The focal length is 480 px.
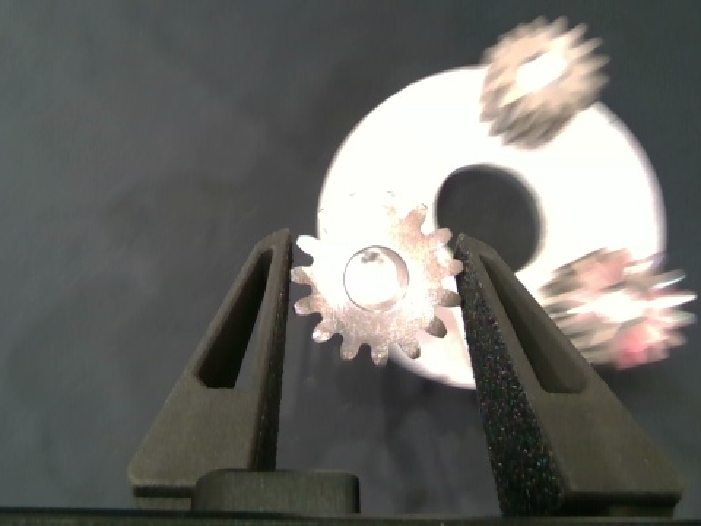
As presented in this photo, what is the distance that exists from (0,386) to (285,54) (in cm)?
19.2

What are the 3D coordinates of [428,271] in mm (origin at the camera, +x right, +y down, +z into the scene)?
(19, 2, 114)

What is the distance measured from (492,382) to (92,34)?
241mm

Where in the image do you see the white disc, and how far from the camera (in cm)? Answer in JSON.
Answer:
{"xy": [596, 161], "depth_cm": 20.3}

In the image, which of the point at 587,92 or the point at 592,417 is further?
the point at 587,92

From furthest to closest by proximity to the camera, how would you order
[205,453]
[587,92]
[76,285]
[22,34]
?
[22,34], [76,285], [587,92], [205,453]

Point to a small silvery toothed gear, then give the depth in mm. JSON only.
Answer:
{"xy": [376, 285], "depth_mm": 116}

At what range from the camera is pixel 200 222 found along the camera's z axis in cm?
20.6

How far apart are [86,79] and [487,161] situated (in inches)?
7.44

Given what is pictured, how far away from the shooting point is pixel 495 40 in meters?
0.223

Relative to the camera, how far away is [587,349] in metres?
0.165

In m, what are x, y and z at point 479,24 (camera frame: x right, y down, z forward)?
(0.061, -0.113, 0.225)

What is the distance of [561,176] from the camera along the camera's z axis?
0.203 metres

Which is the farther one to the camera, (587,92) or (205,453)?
(587,92)

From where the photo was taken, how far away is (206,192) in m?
0.208

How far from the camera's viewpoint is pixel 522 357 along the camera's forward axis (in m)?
0.085

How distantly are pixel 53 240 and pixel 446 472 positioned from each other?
0.194 meters

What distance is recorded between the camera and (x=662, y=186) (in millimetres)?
210

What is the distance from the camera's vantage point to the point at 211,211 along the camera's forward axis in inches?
8.14
